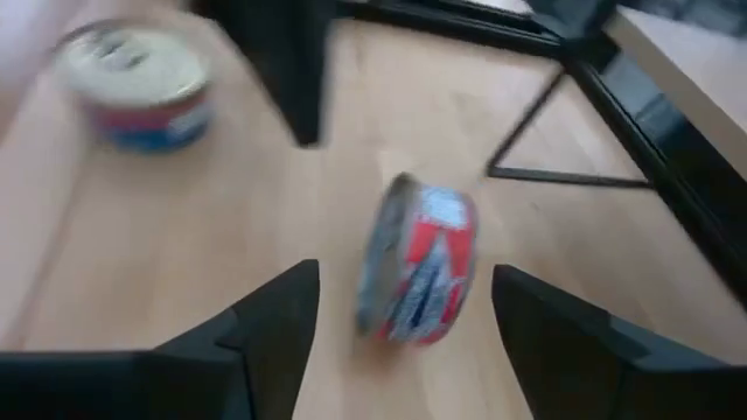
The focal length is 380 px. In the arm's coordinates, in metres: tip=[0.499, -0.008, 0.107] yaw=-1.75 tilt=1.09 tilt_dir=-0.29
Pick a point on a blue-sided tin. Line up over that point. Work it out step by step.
Blue-sided tin: pixel (133, 71)
Going straight down, the gripper lands at: (348, 386)
Error right in the image ≈ -0.147 m
Error up in the image ≈ 0.150 m
Image right, in the arm's axes = (cos(yaw), sin(yaw)) = (cos(-1.75), sin(-1.75)) = (-0.178, -0.984)
Image up, in the arm's axes = (-sin(yaw), cos(yaw)) = (0.984, -0.178)
Move = error right × image right + error up × image up = -0.147 × (-0.178, -0.984) + 0.150 × (0.984, -0.178) = (0.174, 0.118) m
New position = tip + move = (0.499, -0.008) + (0.174, 0.118) = (0.673, 0.110) m
Length of the move = √(0.174² + 0.118²) = 0.210 m
Lined up already (within 0.02 m)? 0.210 ≥ 0.02, so no
